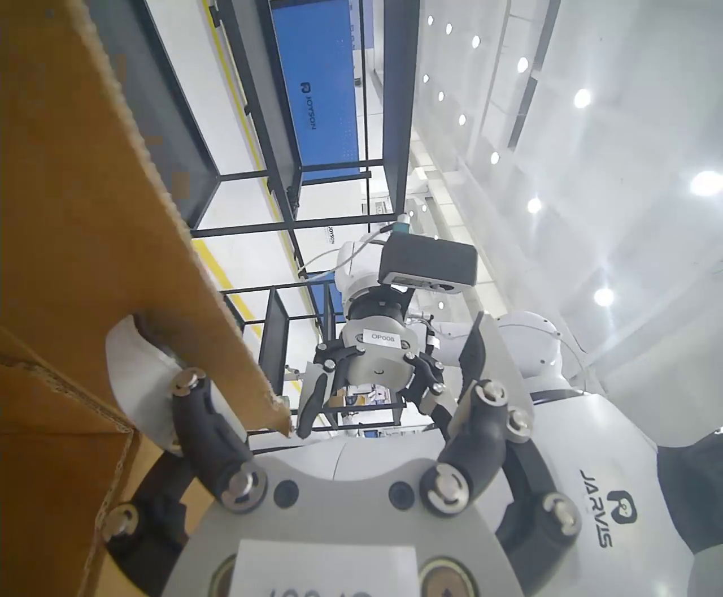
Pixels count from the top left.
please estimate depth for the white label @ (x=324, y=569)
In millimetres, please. It's 48 millimetres away.
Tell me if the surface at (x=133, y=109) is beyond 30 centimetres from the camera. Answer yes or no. yes
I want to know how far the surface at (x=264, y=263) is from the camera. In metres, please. I'd estimate 2.671 metres.
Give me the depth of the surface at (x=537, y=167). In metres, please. Estimated at 3.977 metres.
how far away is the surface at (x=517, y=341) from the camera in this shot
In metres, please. The surface at (x=517, y=341) sits about 0.423 metres away.
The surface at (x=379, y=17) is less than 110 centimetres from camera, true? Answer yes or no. no
